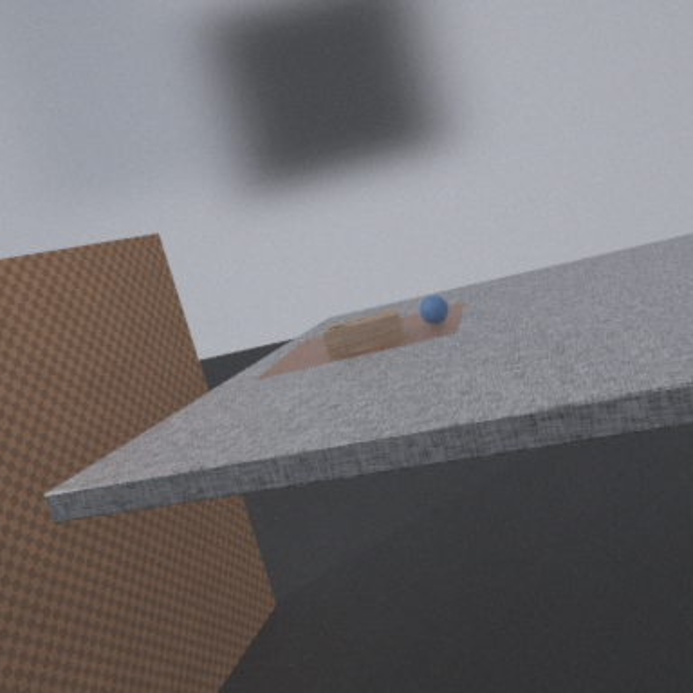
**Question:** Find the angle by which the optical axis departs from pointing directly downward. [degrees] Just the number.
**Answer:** 81

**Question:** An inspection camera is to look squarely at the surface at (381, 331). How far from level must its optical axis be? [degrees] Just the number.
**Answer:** 0

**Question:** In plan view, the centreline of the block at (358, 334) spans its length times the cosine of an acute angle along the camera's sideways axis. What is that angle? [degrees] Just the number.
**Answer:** 2

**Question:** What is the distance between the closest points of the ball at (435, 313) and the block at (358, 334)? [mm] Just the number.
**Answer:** 29

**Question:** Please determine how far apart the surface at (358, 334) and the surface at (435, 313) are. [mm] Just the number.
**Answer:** 111

